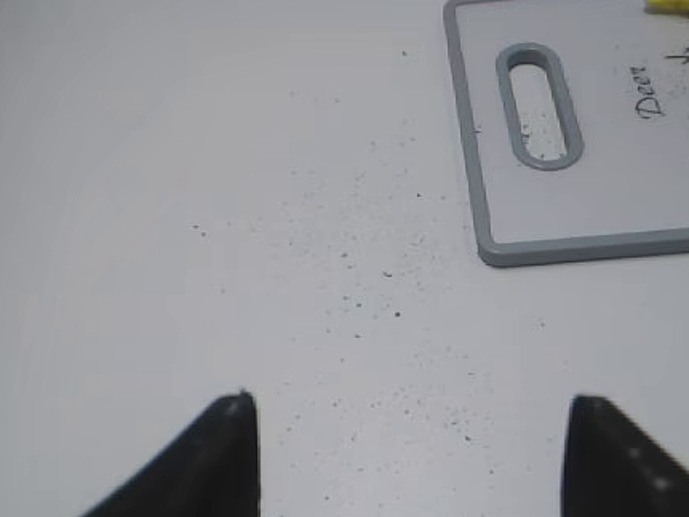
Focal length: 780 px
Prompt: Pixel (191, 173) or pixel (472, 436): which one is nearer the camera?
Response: pixel (472, 436)

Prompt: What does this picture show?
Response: It shows a pale surface scattered with small dark specks, with part of a grey-rimmed white board at the upper right and two dark gripper fingers at the bottom.

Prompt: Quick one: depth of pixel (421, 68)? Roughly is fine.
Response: approx. 507 mm

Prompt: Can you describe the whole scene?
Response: A plain white or light grey surface fills most of the view, with many tiny dark crumbs or specks spread across its middle. At the upper right is part of a white board with a grey rim, an oblong handle hole and some dark handwriting, with a bit of something yellow at the top edge. Two blurry dark gripper fingers reach in from the bottom left and bottom right.

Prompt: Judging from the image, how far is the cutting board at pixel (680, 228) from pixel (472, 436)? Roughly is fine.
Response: approx. 158 mm

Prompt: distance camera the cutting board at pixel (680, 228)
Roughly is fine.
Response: approx. 398 mm

